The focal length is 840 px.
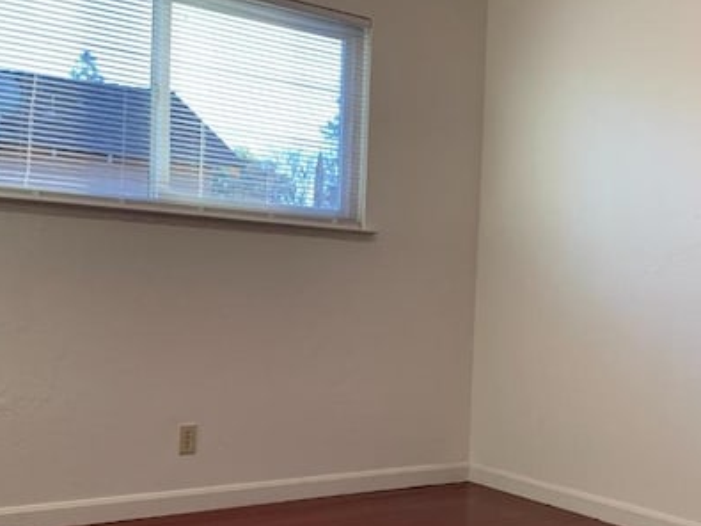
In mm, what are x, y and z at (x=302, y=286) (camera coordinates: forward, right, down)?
(3486, -198, 101)

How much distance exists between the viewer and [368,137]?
369 cm

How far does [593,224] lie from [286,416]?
1.48 meters

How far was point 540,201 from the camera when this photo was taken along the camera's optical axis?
3708 mm

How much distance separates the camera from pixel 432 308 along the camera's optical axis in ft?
12.6

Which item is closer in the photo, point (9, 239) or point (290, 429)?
point (9, 239)

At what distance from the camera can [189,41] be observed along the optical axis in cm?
328

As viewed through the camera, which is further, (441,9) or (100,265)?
(441,9)

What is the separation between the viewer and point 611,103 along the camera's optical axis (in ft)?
11.2

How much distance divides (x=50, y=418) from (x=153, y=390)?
1.24 feet

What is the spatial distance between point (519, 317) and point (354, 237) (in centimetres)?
83

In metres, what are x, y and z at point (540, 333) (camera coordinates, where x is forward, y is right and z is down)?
(3.64, 0.83, 0.31)

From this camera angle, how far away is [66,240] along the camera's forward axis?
2991 millimetres

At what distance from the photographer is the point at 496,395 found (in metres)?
3.84

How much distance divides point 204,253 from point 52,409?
0.80m

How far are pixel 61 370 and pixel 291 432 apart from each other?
96 cm

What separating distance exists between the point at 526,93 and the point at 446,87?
36cm

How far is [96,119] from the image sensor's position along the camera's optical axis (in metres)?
3.09

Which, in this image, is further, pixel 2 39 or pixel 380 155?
pixel 380 155

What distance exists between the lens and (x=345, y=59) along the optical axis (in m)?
3.68

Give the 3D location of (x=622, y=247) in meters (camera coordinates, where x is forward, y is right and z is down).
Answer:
(3.32, 1.07, -0.06)
